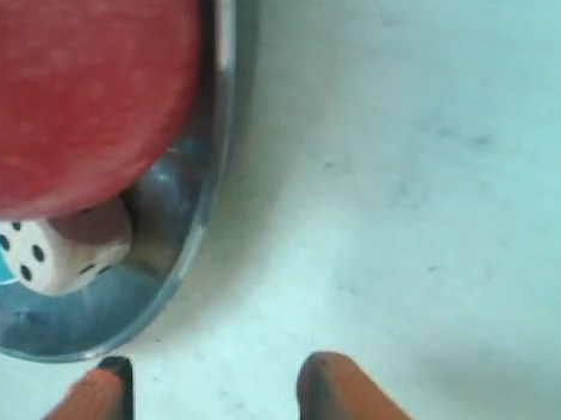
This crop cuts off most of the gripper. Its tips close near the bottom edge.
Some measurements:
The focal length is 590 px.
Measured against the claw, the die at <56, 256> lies left.
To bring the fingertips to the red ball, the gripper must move 3.5 cm to the left, 6.0 cm up and 0.0 cm back.
